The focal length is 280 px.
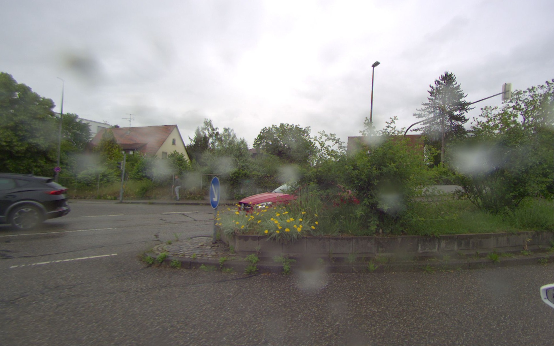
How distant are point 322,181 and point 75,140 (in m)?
55.8

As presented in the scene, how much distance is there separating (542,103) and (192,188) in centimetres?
4587

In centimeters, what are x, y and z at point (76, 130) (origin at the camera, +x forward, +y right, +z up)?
(5698, -4059, 859)

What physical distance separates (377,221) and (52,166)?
34022 millimetres

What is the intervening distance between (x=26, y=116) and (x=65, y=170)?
19.9 ft

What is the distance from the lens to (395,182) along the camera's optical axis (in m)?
5.56

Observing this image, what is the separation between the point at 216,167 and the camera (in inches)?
855

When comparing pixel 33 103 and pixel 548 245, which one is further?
pixel 33 103

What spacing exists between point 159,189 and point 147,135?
30.1 m

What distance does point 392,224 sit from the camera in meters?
5.21

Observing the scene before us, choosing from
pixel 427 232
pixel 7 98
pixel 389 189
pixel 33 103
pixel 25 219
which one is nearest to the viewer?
pixel 427 232

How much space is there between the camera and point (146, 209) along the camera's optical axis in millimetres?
12570

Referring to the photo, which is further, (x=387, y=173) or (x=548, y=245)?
(x=548, y=245)

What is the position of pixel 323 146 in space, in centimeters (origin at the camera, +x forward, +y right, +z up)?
(579, 91, 57)

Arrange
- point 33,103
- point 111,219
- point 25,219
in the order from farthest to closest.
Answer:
point 33,103 > point 111,219 > point 25,219

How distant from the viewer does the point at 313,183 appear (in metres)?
6.50

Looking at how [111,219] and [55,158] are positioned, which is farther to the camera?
[55,158]

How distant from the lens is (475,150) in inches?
277

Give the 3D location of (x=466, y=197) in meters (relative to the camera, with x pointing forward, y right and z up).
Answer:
(7.44, 4.91, -0.55)

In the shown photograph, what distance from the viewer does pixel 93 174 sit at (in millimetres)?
24692

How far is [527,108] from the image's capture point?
45.8 m

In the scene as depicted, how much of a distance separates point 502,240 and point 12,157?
3664 centimetres

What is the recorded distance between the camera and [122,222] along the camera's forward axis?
8.93m
